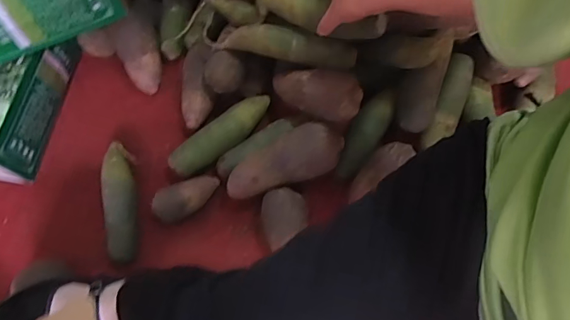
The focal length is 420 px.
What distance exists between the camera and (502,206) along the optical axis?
0.32 metres

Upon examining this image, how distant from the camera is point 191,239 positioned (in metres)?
0.72

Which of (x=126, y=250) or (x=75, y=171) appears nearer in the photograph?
(x=126, y=250)

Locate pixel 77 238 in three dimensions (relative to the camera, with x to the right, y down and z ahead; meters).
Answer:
(-0.357, 0.135, 0.729)

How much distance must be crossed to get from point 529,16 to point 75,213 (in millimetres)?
732

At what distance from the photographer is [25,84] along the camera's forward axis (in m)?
0.67

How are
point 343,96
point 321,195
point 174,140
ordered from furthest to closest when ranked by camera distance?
point 174,140, point 321,195, point 343,96

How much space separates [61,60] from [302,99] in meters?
0.43

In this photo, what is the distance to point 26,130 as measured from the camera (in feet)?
2.28

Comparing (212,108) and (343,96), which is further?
(212,108)

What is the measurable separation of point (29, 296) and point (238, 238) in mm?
309

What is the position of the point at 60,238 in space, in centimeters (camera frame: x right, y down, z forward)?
(-38.3, 13.4, 72.2)

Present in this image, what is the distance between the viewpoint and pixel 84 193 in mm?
762

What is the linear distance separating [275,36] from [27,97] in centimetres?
41.1

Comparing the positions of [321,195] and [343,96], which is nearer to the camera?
[343,96]

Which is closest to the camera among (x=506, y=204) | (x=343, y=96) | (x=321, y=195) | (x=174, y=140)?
(x=506, y=204)

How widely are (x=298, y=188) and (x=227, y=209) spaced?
0.426ft

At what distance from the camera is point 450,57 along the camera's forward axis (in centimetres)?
68.6

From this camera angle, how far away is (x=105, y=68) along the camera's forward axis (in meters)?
0.81

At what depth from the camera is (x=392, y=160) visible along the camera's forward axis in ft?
2.22

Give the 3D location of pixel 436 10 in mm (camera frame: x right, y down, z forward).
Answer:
(160, -158, 448)

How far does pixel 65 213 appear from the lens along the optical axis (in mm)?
741

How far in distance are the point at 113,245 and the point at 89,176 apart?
0.19 meters
